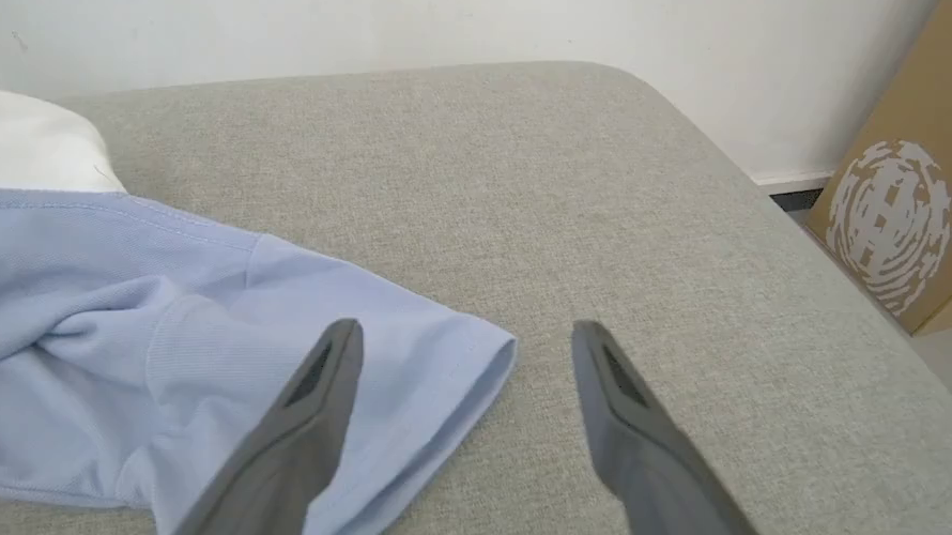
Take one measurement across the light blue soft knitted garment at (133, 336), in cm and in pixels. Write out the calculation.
Real span ≈ 11.6 cm
Endpoints: (89, 505), (168, 208)
Span in pixels = √((168 - 89)² + (505 - 208)²) = 307 px
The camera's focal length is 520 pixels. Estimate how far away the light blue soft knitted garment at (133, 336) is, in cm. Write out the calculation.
Distance from the camera = focal length × real span / span in pixels = 520 × 11.6 / 307 = 19.6 cm
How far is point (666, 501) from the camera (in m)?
0.072
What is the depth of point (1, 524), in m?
0.175
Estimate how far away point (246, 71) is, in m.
0.547
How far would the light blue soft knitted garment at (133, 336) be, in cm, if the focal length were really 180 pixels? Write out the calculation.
Distance from the camera = focal length × real span / span in pixels = 180 × 11.6 / 307 = 6.8 cm
